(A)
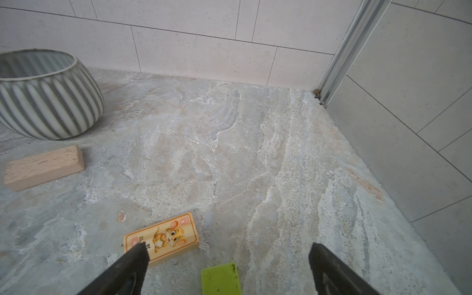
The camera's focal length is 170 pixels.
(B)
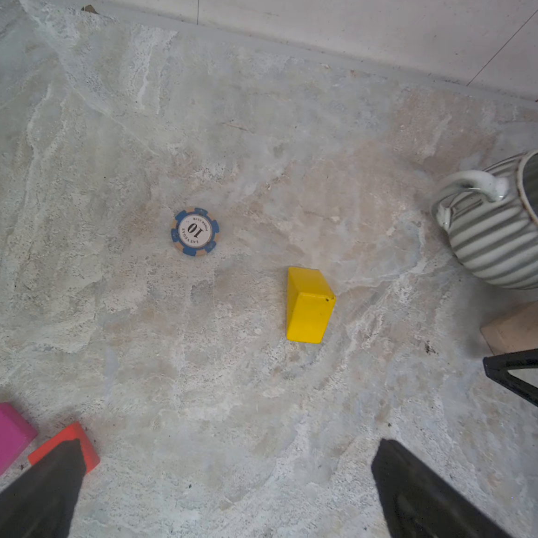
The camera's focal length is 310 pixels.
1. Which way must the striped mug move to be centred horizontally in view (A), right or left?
right
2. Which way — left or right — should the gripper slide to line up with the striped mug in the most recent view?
right
